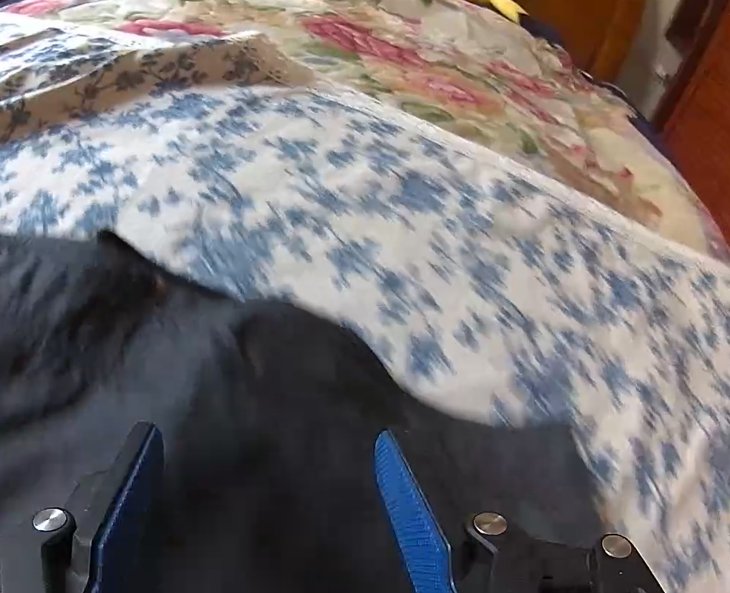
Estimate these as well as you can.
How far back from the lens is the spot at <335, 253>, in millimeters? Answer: 306 millimeters
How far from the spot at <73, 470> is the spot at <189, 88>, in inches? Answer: 15.4 inches
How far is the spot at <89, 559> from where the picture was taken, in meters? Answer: 0.054 meters
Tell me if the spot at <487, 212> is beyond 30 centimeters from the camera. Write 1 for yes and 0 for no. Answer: 1
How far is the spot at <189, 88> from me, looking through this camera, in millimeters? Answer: 400 millimeters
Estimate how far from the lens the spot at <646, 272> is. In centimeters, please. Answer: 44.5 centimeters
